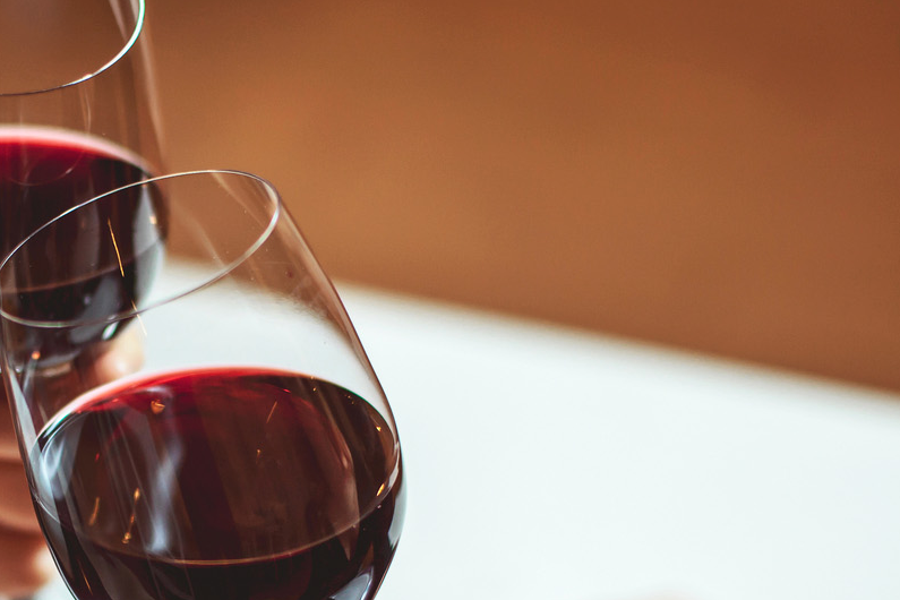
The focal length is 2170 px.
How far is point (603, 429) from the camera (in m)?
0.93
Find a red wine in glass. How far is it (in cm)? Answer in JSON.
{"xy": [223, 512], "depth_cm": 48.7}
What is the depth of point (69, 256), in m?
0.51
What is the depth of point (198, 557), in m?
0.49
